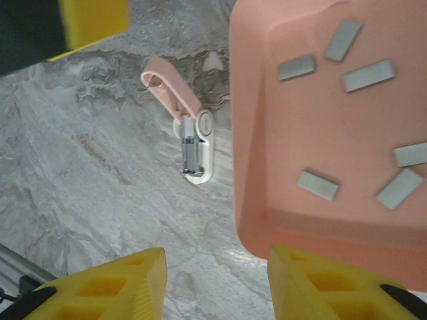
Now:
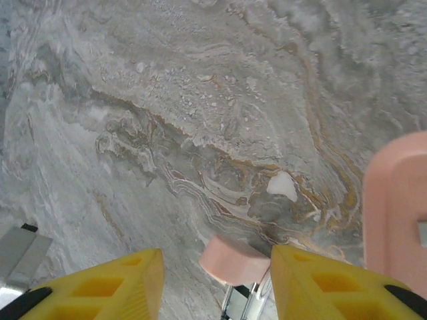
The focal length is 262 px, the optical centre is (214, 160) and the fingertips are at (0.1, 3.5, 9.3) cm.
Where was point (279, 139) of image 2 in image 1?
[206, 31]
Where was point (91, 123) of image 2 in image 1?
[70, 80]
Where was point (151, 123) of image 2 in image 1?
[117, 59]
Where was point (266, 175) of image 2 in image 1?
[201, 59]
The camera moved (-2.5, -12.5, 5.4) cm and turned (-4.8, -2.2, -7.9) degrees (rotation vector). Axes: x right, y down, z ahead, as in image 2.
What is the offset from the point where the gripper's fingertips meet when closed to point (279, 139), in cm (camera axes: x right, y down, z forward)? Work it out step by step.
In image 1: (206, 31)
Lens distortion: small
Corrected for the turn = (206, 31) rotated by (4.8, 2.2, 7.9) degrees = (236, 3)
Parallax in y = 3 - 139 = -136 px
Pixels from centre = 3 - 160 = -157 px
Depth = (focal length · move down - pixels from centre · move ahead) / parallax = (262 · (-12.5) - (-157) · 5.4) / (-136) = (-3275 - (-847.8)) / (-136) = -2427.2 / (-136) = 17.8 cm
Right of the camera = (x - centre x) · depth / focal length = (279 - 214) · 17.8 / 262 = 4.4 cm
Down from the camera = (y - centre y) · depth / focal length = (139 - 160) · 17.8 / 262 = -1.4 cm
From the fingertips = (right, down, depth) - fingertips = (4.4, -1.4, 17.8) - (0.1, 3.5, 9.3) = (4.3, -4.9, 8.5) cm
If I closed now, would that point be between the fingertips? no
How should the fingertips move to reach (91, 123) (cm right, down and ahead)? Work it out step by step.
In image 1: (70, 80)
Lens distortion: small
Corrected for the turn = (70, 80) rotated by (4.8, 2.2, 7.9) degrees = (92, 38)
Parallax in y = 38 - 123 = -85 px
Pixels from centre = 38 - 160 = -122 px
Depth = (focal length · move down - pixels from centre · move ahead) / parallax = (262 · (-12.5) - (-122) · 5.4) / (-85) = (-3275 - (-658.8)) / (-85) = -2616.2 / (-85) = 30.8 cm
Right of the camera = (x - centre x) · depth / focal length = (91 - 214) · 30.8 / 262 = -14.5 cm
Down from the camera = (y - centre y) · depth / focal length = (123 - 160) · 30.8 / 262 = -4.3 cm
From the fingertips = (right, down, depth) - fingertips = (-14.5, -4.3, 30.8) - (0.1, 3.5, 9.3) = (-14.6, -7.8, 21.5) cm
If I closed now, would that point be between the fingertips? no
